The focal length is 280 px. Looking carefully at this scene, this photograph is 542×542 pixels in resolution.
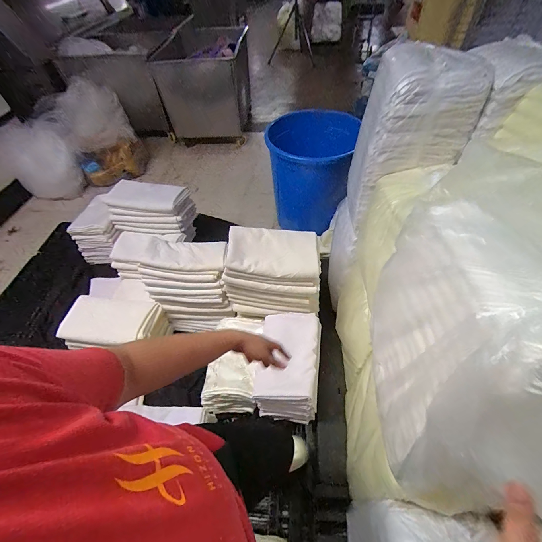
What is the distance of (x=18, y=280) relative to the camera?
6.661ft

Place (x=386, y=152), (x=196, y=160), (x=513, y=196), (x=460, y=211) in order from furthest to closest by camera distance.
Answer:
(x=196, y=160), (x=386, y=152), (x=460, y=211), (x=513, y=196)

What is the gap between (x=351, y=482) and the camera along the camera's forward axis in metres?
0.962

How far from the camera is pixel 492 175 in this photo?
1.822 feet

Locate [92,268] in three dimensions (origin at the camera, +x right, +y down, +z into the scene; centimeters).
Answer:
(-119.3, -1.6, 189.4)

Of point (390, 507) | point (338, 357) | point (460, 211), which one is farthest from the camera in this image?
point (338, 357)

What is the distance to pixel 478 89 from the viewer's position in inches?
31.92

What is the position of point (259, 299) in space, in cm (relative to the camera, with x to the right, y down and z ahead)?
(-5.4, 13.3, 129.9)

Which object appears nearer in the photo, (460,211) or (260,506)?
(460,211)

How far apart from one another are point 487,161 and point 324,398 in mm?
1152

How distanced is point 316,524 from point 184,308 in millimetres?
1062

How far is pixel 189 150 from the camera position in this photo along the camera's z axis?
8.458 ft

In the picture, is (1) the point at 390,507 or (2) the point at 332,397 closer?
(1) the point at 390,507

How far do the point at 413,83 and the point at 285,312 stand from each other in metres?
0.968

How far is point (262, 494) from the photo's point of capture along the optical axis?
1.175 metres

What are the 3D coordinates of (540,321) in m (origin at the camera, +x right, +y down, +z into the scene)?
(0.330, 0.062, 0.345)

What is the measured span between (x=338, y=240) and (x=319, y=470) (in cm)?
101.7

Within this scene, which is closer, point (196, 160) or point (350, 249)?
point (350, 249)

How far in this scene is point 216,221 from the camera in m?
2.137

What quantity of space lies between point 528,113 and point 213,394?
1418 mm

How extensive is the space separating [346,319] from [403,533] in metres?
0.692

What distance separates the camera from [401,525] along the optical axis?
2.368 ft

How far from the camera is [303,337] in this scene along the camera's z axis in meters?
1.264
